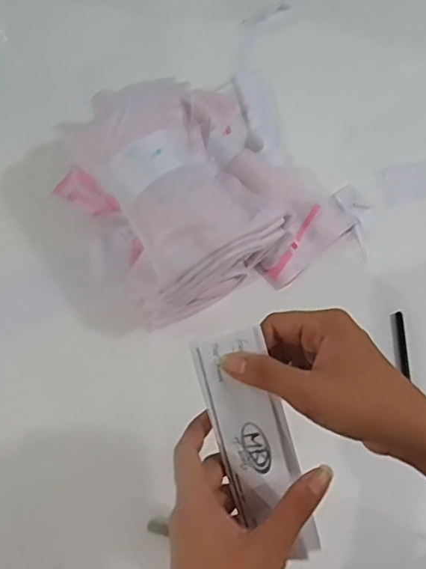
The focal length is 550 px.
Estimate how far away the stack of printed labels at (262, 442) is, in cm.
38.7
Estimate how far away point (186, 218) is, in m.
0.58
